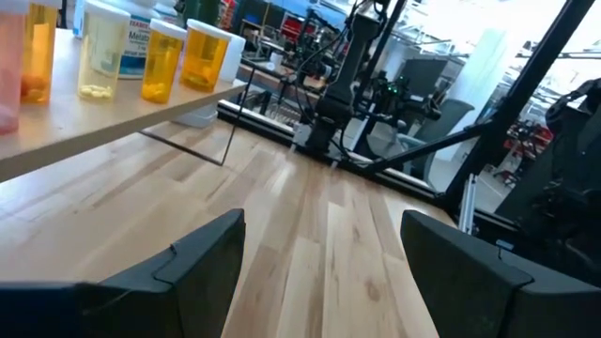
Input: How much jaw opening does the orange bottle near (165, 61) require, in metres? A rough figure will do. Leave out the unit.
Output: 0.02
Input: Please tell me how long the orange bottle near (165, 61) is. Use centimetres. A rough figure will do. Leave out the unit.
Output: 6
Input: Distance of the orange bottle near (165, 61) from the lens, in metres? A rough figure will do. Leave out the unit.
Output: 0.24
